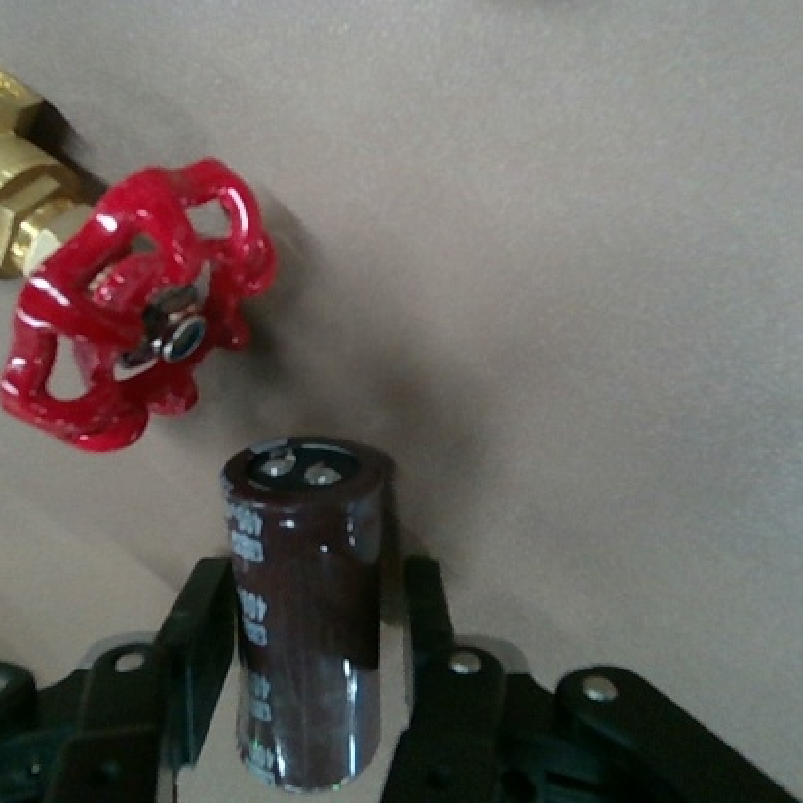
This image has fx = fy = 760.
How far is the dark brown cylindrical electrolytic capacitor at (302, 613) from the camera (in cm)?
13.8
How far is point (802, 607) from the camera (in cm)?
15.0
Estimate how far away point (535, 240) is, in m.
0.14
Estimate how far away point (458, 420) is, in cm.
14.8
